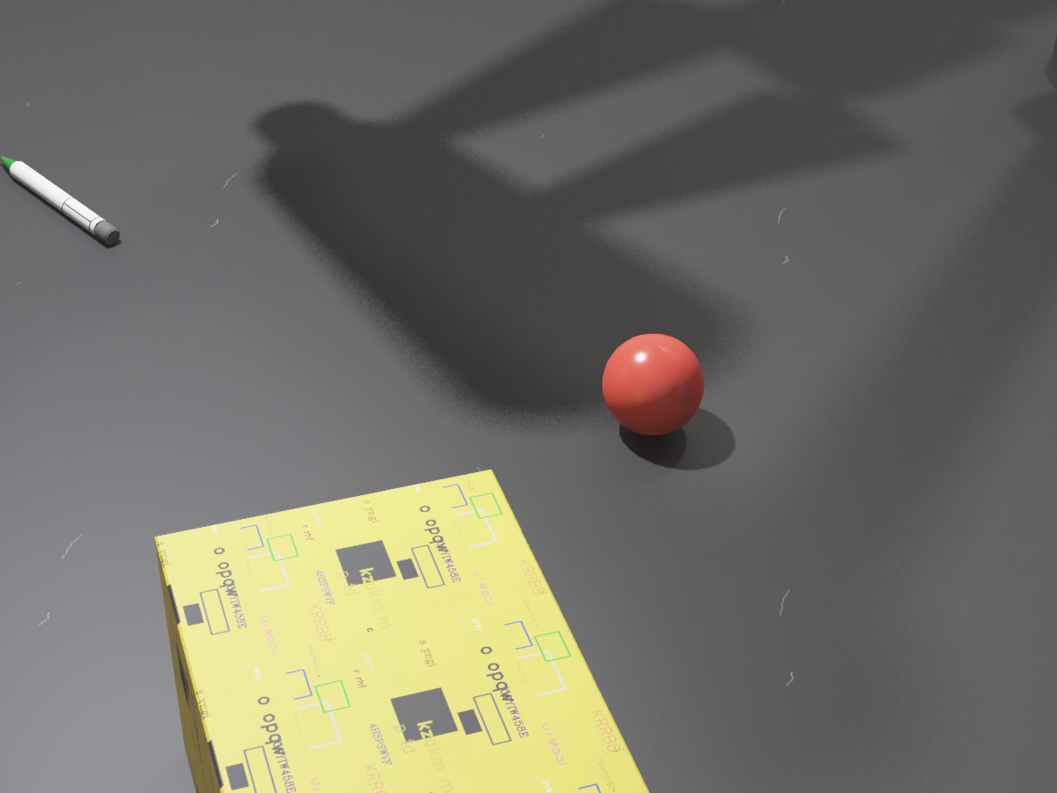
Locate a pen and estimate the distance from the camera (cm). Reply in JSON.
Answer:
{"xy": [62, 201], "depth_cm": 94.0}

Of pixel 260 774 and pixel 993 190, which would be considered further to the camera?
pixel 993 190

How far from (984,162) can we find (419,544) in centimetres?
50.3

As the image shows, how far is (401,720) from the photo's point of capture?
54.9 centimetres

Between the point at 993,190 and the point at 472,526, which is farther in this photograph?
the point at 993,190

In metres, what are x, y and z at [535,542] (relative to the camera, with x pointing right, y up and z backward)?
(0.003, -0.058, -0.758)

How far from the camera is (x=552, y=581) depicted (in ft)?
2.43

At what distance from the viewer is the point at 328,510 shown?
62.1 centimetres

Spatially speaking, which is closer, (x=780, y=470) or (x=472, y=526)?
(x=472, y=526)

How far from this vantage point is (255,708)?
21.71 inches

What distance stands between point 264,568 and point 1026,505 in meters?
0.34

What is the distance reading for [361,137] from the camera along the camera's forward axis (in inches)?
39.72

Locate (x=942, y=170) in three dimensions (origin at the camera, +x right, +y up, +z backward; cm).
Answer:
(21.4, 11.7, -98.9)

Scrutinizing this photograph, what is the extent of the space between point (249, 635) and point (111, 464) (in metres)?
0.24

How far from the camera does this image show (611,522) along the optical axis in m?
0.77

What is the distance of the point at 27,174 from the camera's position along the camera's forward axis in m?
0.96

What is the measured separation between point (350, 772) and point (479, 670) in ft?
0.17

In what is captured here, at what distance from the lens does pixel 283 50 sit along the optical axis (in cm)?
108.6
